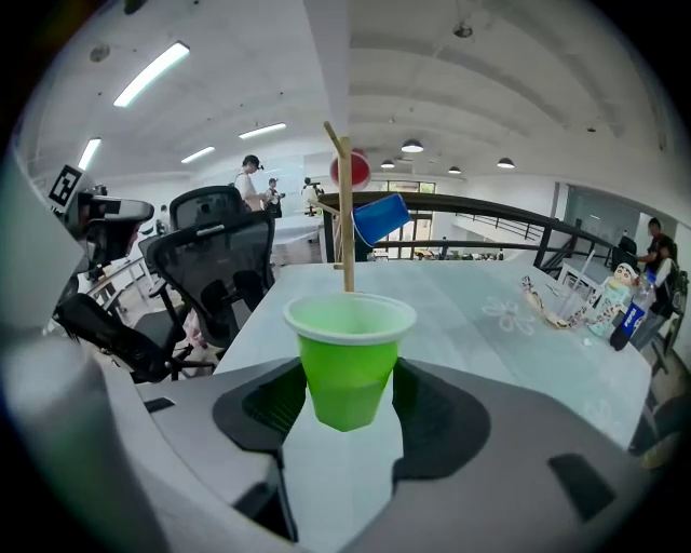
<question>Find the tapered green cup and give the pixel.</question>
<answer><348, 355></answer>
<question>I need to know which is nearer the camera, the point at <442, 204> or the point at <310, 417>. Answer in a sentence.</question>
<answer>Looking at the point at <442, 204> and the point at <310, 417>, the camera sits closer to the point at <310, 417>.</answer>
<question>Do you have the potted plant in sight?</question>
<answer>no</answer>
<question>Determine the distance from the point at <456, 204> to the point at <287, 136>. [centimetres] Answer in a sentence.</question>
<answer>Going straight from the point at <456, 204> to the point at <287, 136> covers 502.9 centimetres.</answer>
